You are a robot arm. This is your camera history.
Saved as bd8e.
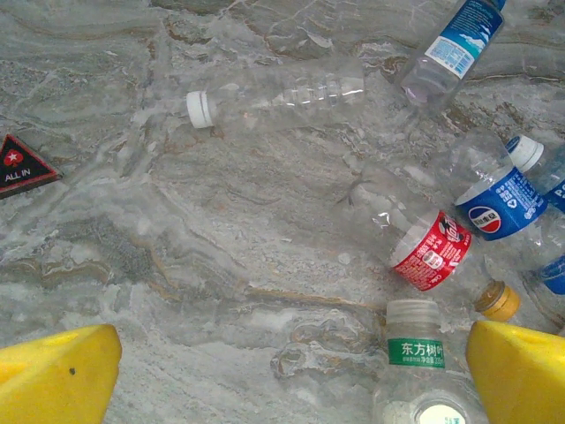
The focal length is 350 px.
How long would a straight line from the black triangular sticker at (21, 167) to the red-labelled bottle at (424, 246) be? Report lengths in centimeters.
33.7 centimeters.
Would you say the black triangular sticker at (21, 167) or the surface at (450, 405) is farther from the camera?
The black triangular sticker at (21, 167).
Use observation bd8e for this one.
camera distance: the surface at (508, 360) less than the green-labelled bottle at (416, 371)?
Yes.
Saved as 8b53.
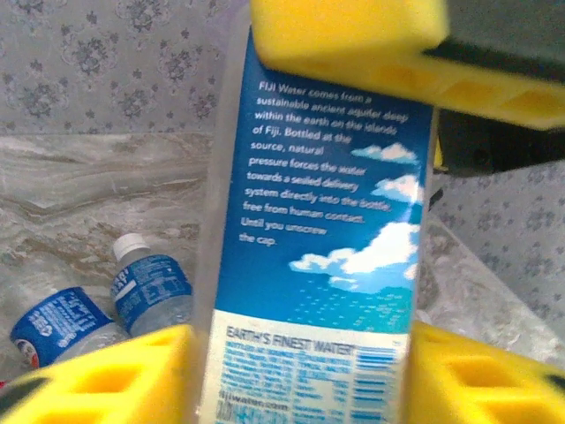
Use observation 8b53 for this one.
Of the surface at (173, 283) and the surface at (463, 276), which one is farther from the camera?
The surface at (463, 276).
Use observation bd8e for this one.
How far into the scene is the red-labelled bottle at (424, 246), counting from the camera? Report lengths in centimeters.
25.3 centimeters.
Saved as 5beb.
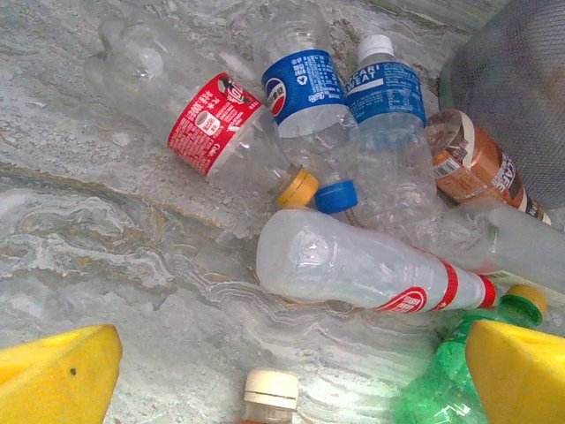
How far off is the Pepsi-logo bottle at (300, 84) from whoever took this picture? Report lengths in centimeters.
23.8 centimeters.
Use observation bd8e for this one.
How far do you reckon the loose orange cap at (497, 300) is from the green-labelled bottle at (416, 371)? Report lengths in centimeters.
8.6 centimeters.
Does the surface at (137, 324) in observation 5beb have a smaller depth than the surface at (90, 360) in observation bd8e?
No.
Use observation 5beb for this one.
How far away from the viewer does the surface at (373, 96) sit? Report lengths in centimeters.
26.1 centimeters.
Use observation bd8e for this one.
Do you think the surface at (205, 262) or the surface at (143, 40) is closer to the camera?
The surface at (205, 262).
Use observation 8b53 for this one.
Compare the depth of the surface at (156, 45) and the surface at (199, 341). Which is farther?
The surface at (156, 45).
